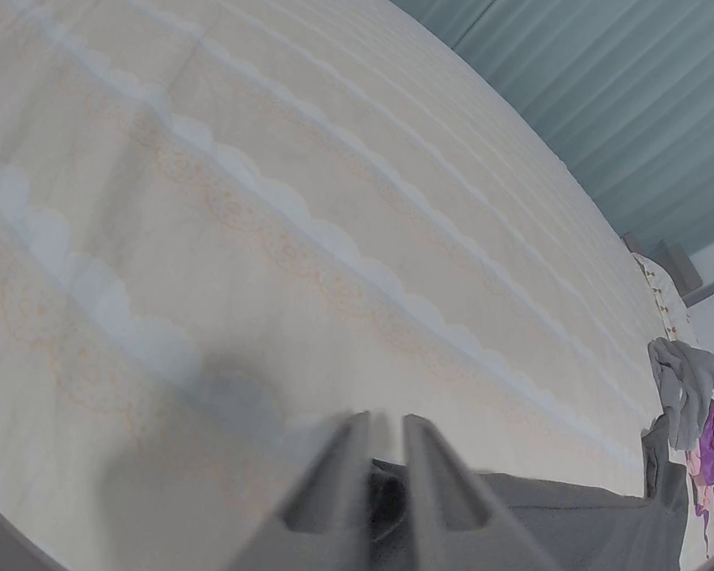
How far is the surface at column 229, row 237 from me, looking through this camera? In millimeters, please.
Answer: 109 mm
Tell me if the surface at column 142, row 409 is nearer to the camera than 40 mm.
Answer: No
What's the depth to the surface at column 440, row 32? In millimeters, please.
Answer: 964 mm
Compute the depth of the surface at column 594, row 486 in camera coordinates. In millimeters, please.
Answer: 154 mm
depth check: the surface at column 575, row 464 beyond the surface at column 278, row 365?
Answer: Yes
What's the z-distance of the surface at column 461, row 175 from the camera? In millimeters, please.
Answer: 249 mm
